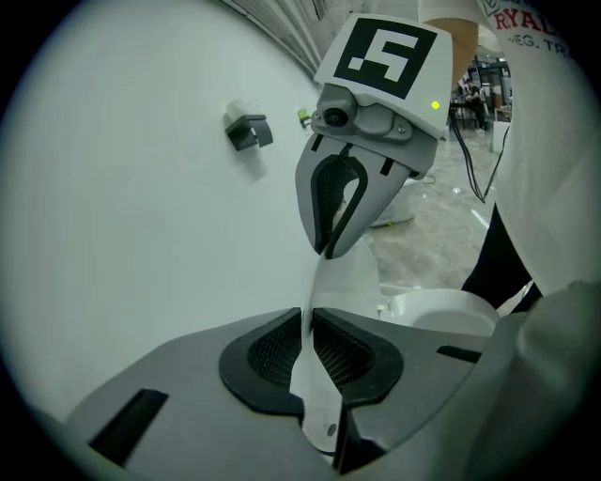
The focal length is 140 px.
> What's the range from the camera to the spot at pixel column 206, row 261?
Looks like 13.3 inches.
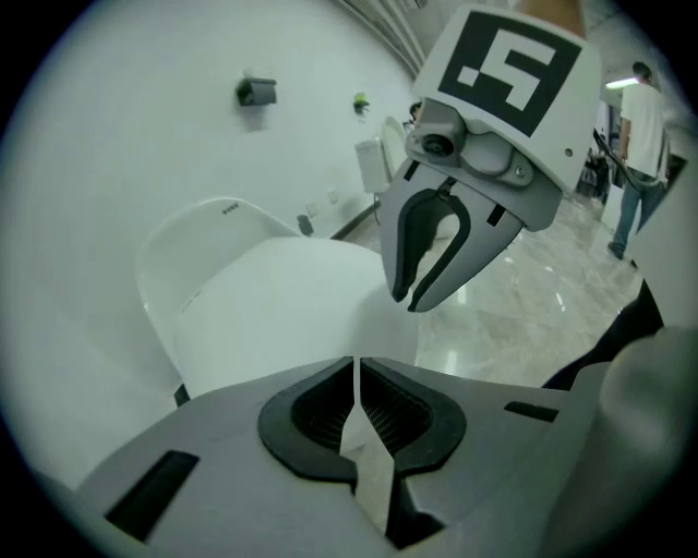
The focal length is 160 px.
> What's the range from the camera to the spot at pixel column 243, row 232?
Looks like 15.3 inches.
